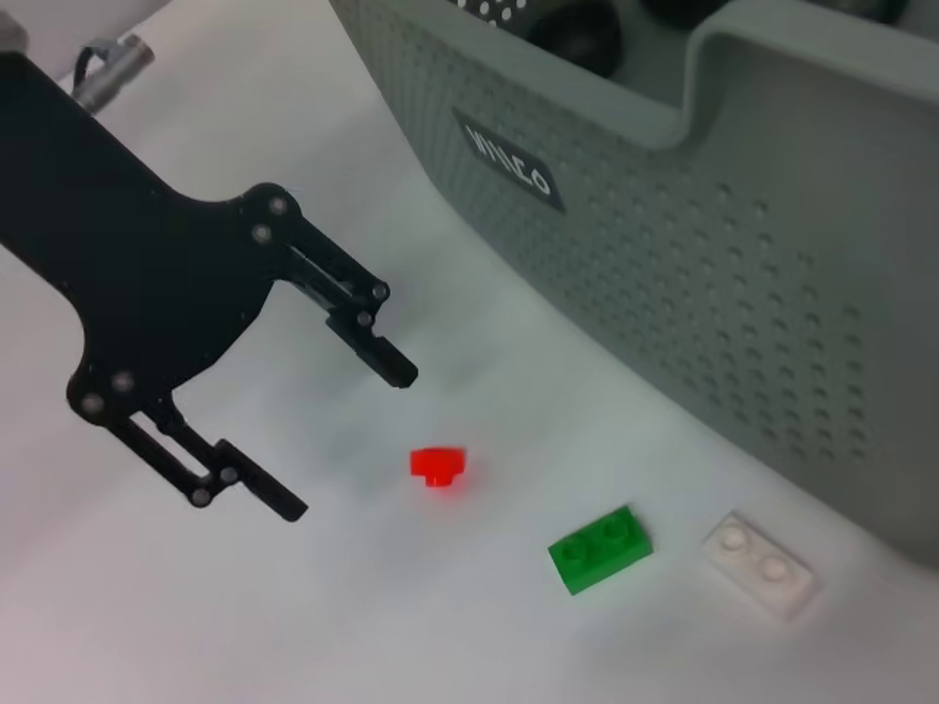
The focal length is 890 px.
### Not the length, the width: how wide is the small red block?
The small red block: about 15 millimeters.

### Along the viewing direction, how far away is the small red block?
Maybe 335 millimeters.

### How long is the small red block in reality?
That's around 22 millimeters.

